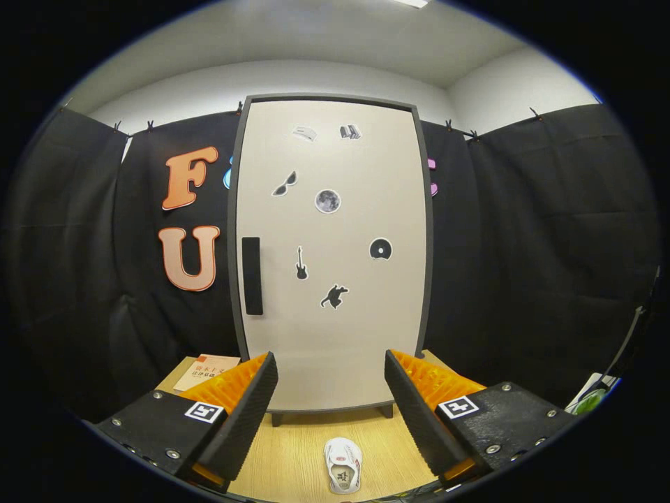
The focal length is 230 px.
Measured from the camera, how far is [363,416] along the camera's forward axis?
1.516 ft

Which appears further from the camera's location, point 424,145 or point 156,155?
point 156,155

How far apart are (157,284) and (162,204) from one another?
1.330ft

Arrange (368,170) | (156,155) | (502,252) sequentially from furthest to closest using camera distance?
(502,252), (156,155), (368,170)

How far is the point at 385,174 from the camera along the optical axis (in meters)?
0.39

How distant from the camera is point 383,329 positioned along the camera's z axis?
0.40 m

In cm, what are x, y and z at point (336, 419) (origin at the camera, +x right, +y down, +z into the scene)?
(0.8, 51.4, 45.4)

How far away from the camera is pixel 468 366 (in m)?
1.03

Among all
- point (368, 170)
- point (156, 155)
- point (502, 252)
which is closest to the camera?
point (368, 170)

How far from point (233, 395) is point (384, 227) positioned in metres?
0.36

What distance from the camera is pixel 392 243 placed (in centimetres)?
39.2

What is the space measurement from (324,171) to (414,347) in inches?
16.75

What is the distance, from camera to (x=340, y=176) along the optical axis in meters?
0.38

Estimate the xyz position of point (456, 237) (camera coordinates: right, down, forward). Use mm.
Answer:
(631, -86, 1068)

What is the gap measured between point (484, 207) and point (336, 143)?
41.24 inches

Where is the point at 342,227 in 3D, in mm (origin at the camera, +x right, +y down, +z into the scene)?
(12, -46, 379)

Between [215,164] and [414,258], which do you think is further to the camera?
[215,164]

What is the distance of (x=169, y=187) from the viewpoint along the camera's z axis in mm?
767

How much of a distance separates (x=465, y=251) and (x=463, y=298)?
0.943 feet

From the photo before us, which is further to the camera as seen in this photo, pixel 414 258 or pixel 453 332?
pixel 453 332

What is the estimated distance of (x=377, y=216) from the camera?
0.39m

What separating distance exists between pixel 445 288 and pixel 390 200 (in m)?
0.88

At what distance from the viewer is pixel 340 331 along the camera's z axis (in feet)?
1.27
